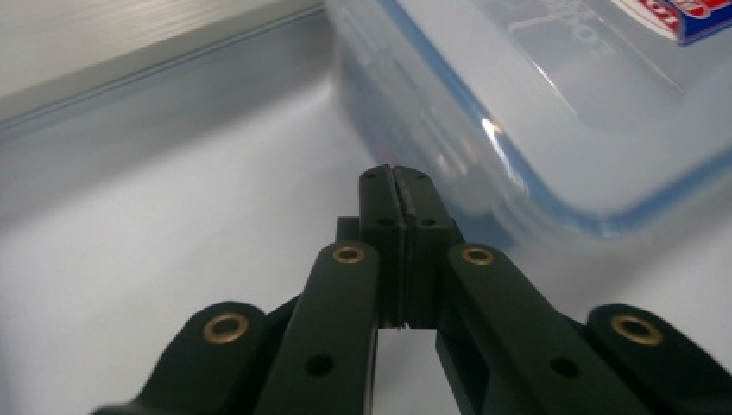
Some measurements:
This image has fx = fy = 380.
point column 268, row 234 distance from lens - 5.4 in
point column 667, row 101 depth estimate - 8.0 in
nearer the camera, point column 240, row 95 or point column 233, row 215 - Point column 233, row 215
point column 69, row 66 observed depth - 5.5 in
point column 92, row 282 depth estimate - 4.7 in
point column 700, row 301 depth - 6.0 in
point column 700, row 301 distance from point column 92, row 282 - 9.0 in
